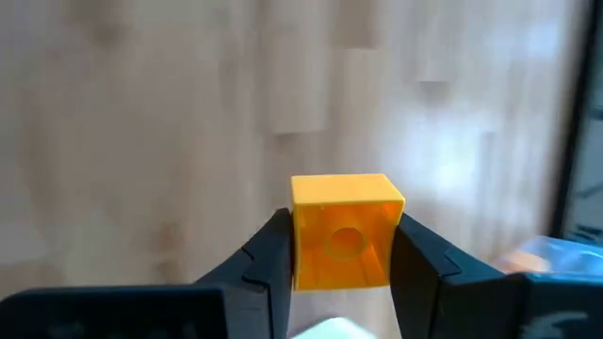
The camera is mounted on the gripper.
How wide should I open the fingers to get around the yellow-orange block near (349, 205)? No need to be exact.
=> 3 cm
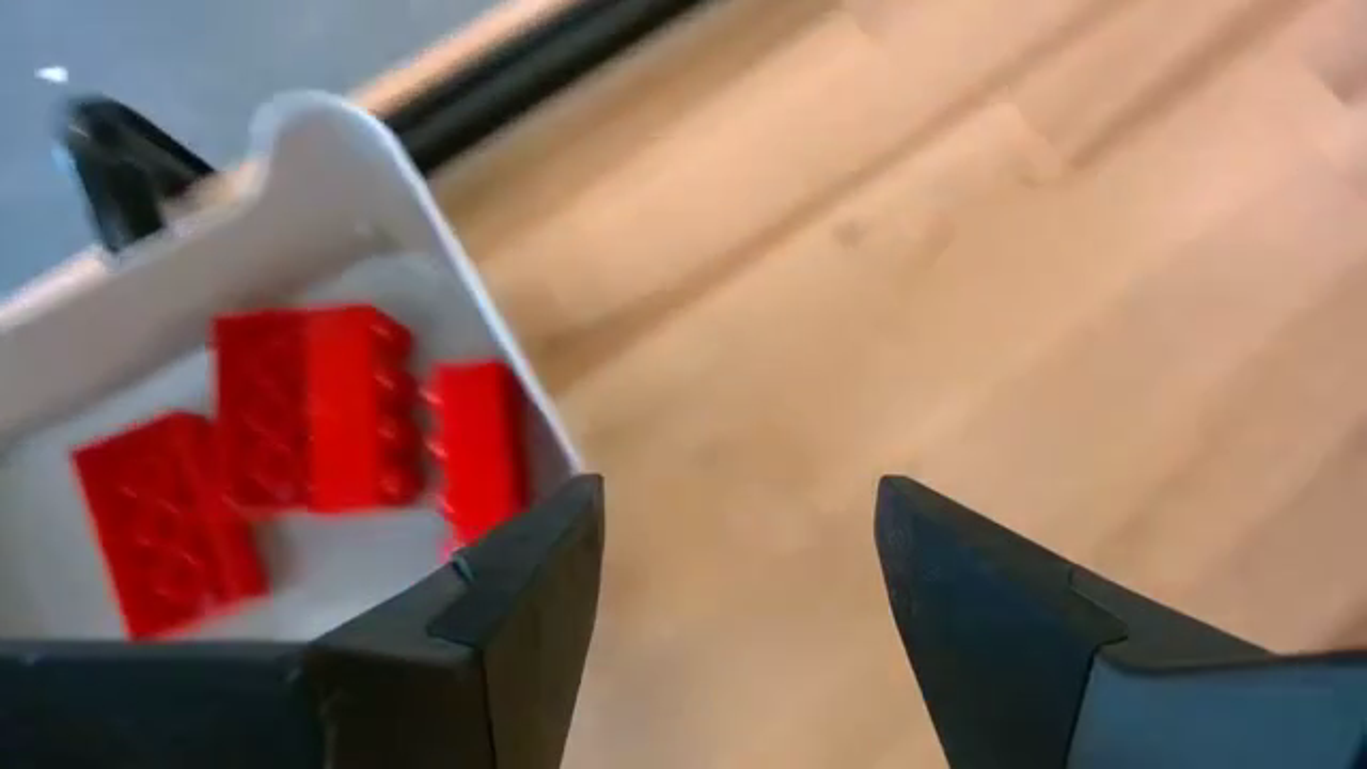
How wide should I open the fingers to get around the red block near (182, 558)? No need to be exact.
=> 4 cm
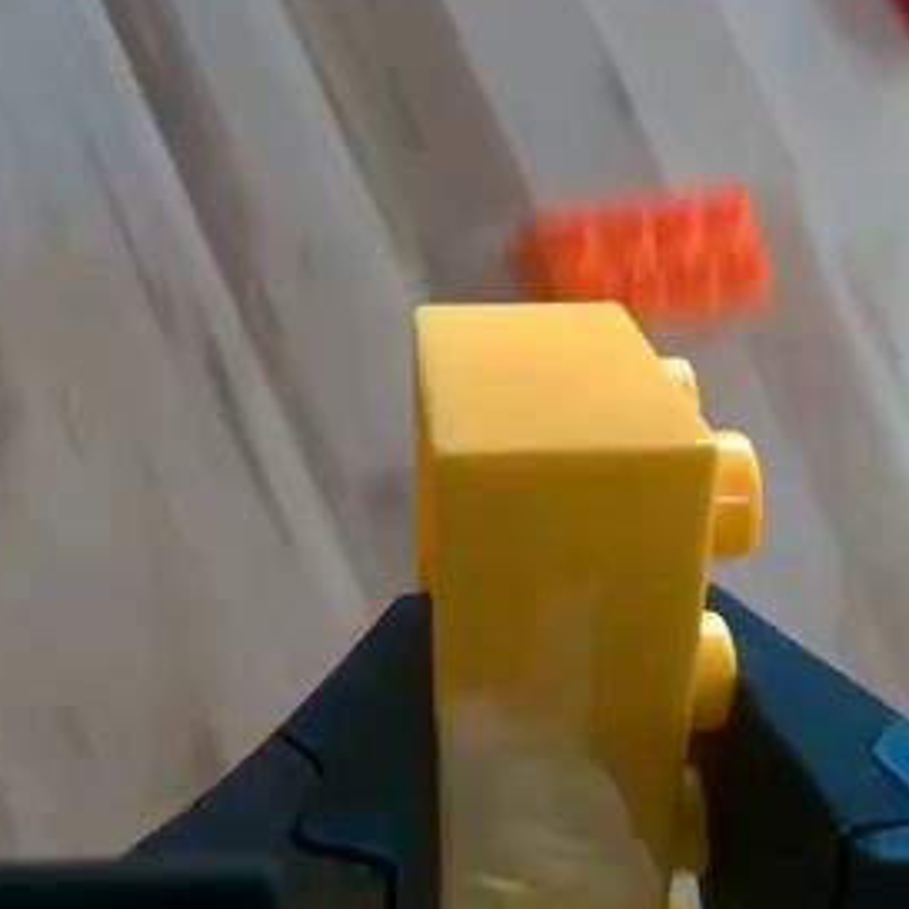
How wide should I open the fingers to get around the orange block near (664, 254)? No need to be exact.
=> 3 cm
